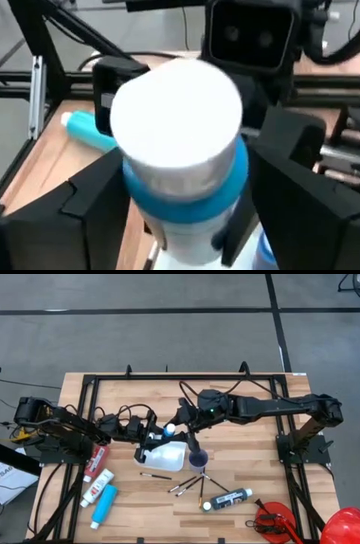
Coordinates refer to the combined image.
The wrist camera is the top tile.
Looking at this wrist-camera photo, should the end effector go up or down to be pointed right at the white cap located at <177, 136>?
Up
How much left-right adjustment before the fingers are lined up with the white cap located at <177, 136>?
Left: 0.7 cm
